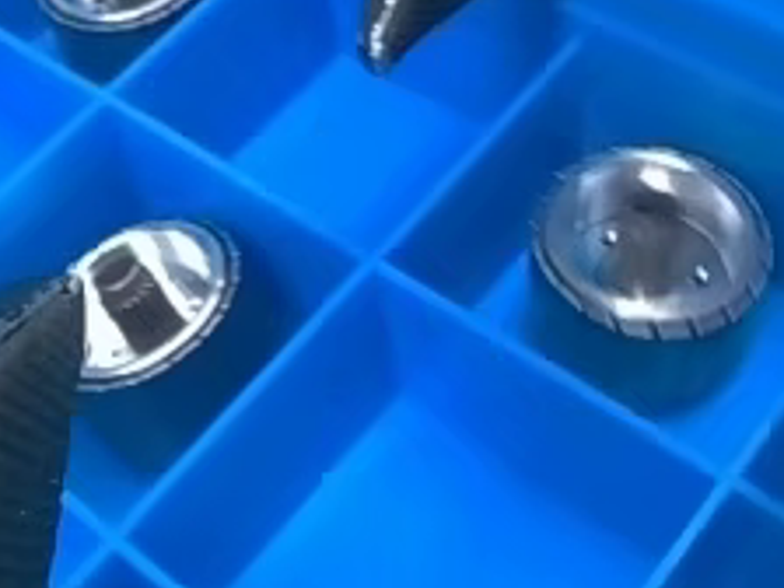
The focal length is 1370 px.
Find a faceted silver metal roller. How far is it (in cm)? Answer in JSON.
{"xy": [652, 243], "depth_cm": 20.1}
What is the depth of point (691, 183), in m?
0.204
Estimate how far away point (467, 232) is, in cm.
21.1
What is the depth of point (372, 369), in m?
0.205
